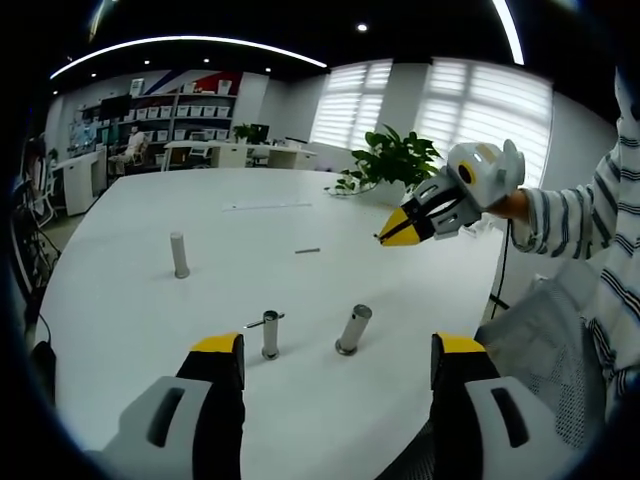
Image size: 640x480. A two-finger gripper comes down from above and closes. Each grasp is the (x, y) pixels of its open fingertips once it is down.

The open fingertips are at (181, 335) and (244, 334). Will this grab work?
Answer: No

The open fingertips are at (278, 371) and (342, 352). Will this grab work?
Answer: No

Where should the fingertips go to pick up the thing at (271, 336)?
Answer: [[261, 314], [269, 362]]

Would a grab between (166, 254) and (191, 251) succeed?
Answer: Yes

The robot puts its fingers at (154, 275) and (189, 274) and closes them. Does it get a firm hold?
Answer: No

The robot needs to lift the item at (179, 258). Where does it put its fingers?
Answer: [[163, 253], [194, 254]]

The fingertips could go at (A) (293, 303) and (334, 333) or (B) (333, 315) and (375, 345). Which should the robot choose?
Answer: B

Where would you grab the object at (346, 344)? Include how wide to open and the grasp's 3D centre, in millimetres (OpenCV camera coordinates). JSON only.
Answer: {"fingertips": [[336, 323], [371, 337]], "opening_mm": 41, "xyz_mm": [21, 92, 213]}

